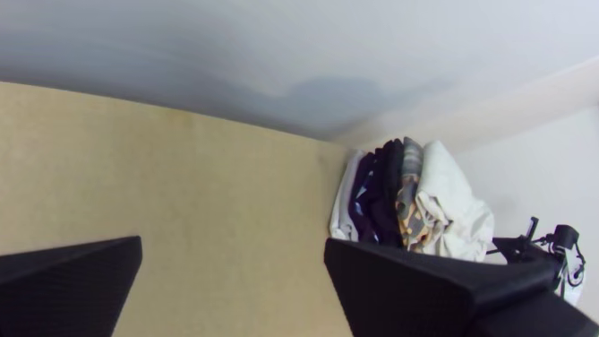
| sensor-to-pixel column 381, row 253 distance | 8.1 centimeters. |
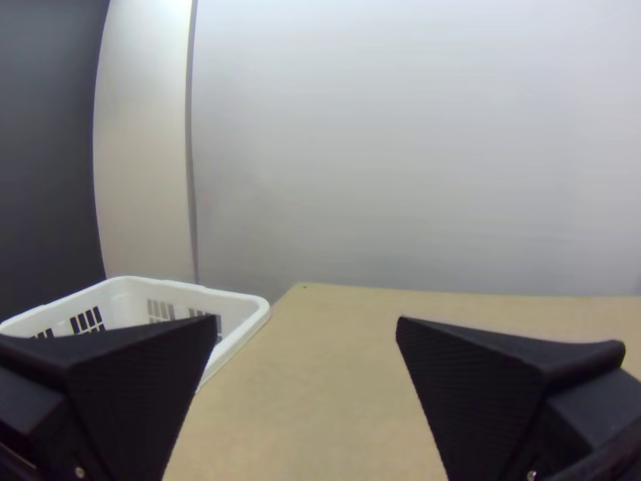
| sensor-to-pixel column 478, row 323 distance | 36.0 centimeters. |
